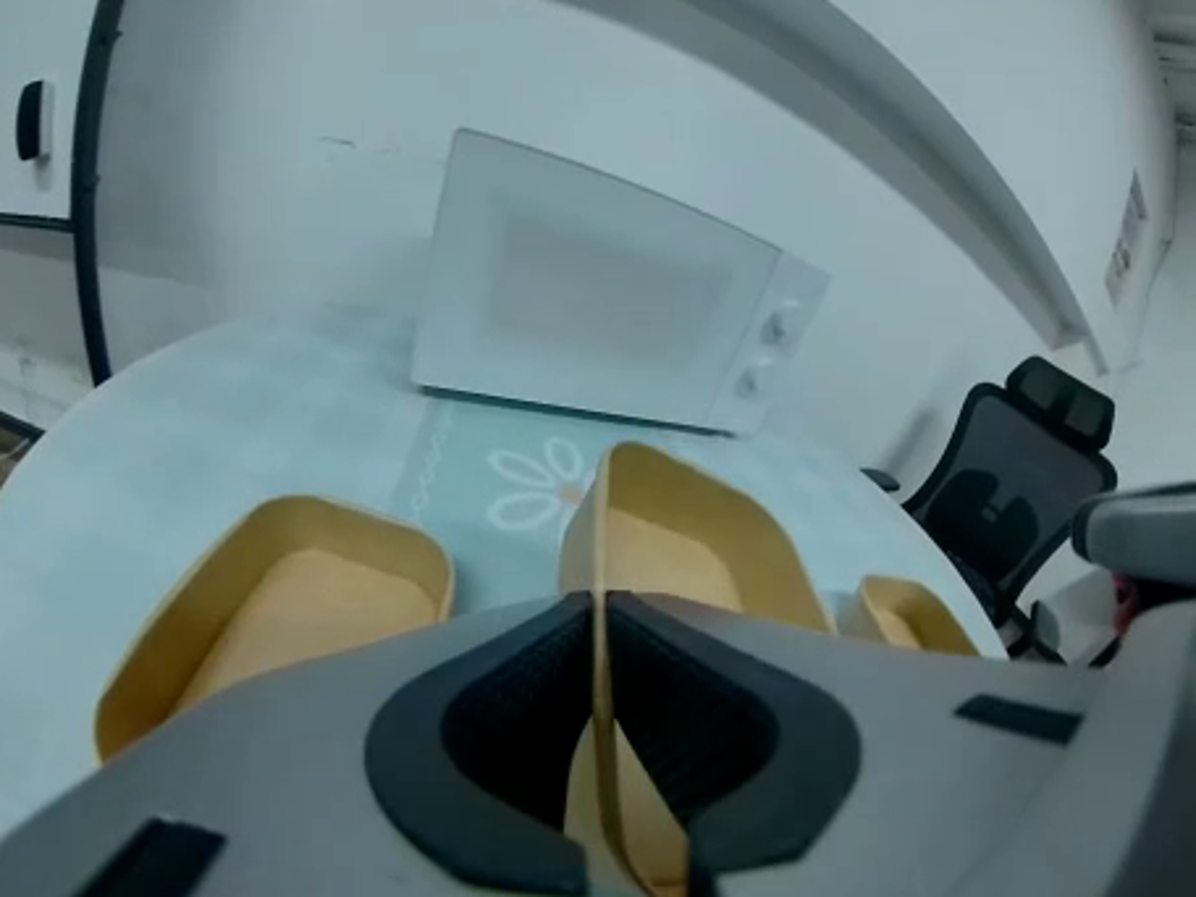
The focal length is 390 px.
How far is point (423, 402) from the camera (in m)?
0.386
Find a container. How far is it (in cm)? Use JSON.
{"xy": [313, 578], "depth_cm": 18.3}
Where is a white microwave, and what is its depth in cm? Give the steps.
Pixel: (575, 289)
Edges: (598, 409), (644, 188)
Span in pixels = √((644 − 598)² + (409 − 188)²) = 226 px
Physical span ≈ 23.6 cm
Distance = focal length × physical span ÷ span in pixels = 390 × 23.6 ÷ 226 = 40.7 cm
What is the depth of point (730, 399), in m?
0.495
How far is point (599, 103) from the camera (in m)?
0.614
